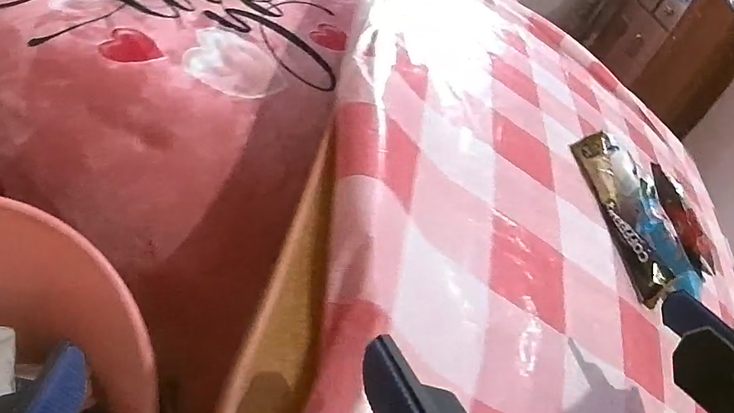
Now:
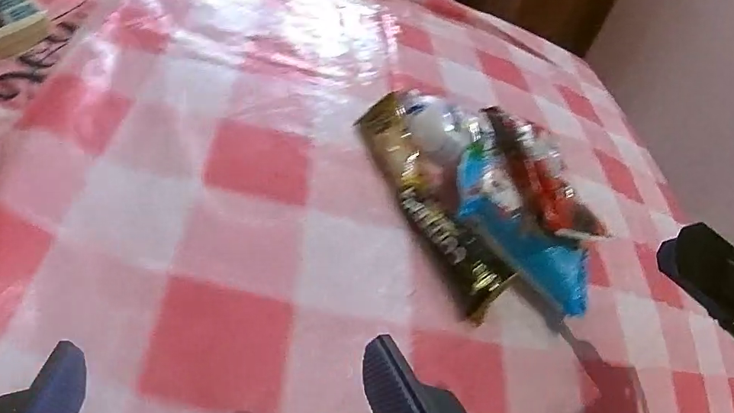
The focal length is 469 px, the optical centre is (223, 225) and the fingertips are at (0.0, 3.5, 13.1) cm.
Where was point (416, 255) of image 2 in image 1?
[615, 250]
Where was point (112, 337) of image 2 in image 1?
[469, 242]
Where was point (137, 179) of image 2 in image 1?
[456, 133]
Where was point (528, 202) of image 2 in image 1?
[680, 236]
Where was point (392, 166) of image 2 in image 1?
[599, 183]
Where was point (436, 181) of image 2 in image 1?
[623, 203]
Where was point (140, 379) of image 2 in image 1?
[490, 278]
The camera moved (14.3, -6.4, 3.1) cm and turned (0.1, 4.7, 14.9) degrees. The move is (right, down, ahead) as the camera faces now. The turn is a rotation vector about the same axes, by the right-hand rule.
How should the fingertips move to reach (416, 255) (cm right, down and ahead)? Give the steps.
Same point in image 1: (615, 250)
Lens distortion: too large to triangulate
Depth ≈ 22.7 cm
Right of the camera ≈ 10.0 cm
Down from the camera ≈ 1.5 cm
Offset = (right, down, depth) − fingertips = (10.0, 1.5, 22.7) − (0.0, 3.5, 13.1) = (10.0, -2.0, 9.6) cm
If I closed now, would that point be between the fingertips? no
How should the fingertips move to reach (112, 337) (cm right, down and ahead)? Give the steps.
Same point in image 1: (469, 242)
Lens distortion: too large to triangulate
Depth ≈ 18.0 cm
Right of the camera ≈ -4.4 cm
Down from the camera ≈ 4.4 cm
Offset = (right, down, depth) − fingertips = (-4.4, 4.4, 18.0) − (0.0, 3.5, 13.1) = (-4.4, 0.9, 4.9) cm
If I closed now, would that point be between the fingertips? no
